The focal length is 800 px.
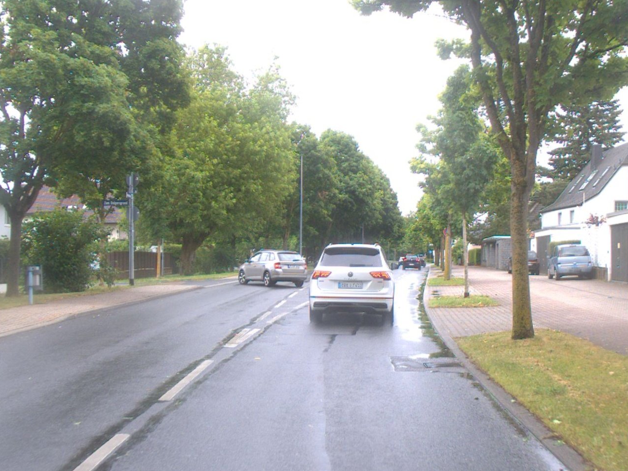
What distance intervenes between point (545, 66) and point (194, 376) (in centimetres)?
737

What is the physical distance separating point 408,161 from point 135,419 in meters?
32.5

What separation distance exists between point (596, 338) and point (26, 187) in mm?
16828

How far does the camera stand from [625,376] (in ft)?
28.2

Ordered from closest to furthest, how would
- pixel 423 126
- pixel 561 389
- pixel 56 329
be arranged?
pixel 561 389 → pixel 56 329 → pixel 423 126

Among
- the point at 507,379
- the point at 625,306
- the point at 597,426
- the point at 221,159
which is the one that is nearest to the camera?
the point at 597,426

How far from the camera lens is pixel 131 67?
22.9 m

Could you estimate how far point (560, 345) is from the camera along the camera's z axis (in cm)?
1142

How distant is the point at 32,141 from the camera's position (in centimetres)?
2010

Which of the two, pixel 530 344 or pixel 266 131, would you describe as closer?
pixel 530 344

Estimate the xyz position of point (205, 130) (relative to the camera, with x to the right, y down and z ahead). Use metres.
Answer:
(-6.60, -6.11, 48.71)

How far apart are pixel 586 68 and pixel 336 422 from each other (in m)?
8.29

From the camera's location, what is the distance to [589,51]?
13883mm

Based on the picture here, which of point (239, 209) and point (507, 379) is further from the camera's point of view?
point (239, 209)

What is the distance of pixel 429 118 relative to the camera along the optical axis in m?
38.3

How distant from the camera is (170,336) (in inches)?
548

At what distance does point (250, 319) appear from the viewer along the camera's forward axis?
17067 mm

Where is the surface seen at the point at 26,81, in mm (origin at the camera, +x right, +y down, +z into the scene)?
(-7050, -3591, 19709)

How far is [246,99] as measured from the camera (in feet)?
177

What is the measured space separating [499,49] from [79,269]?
59.7 feet

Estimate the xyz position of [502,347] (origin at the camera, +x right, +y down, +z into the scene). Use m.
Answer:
(2.74, 1.55, 11.53)

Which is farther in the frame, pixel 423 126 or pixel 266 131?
pixel 266 131

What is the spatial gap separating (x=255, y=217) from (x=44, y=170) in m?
29.8
